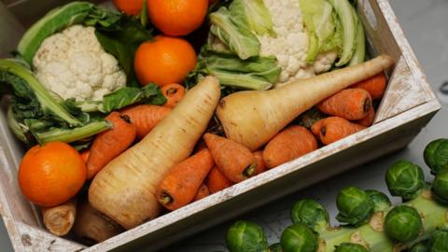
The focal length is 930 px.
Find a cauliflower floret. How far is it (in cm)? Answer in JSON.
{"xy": [77, 65], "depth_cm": 111.9}
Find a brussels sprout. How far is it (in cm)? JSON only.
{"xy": [405, 179], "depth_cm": 100.9}
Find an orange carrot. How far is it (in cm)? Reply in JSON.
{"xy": [110, 143], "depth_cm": 106.8}
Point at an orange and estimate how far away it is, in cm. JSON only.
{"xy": [51, 174], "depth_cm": 102.2}
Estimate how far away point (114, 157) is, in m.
1.081
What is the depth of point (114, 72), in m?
1.145
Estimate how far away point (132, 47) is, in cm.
116.0
